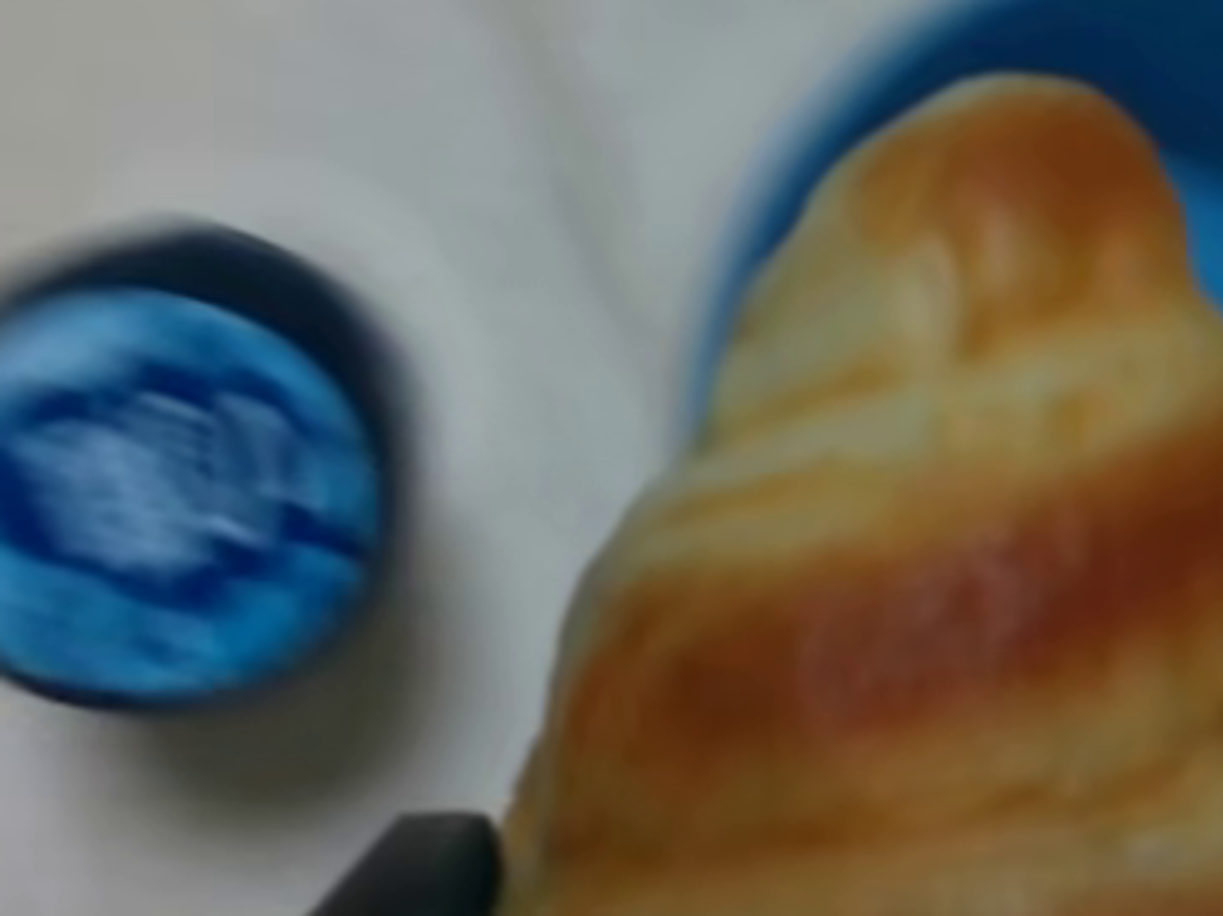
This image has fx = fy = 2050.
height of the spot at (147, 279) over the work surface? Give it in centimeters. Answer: 7.8
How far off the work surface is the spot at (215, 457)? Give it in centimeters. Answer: 8.1
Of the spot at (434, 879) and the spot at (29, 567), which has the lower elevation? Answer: spot at (29, 567)
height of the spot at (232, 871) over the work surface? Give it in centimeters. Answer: 0.0
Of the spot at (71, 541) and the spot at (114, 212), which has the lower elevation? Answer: spot at (114, 212)
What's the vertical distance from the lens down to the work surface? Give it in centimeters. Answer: 29.1
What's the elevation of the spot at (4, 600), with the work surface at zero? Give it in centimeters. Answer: 8.0
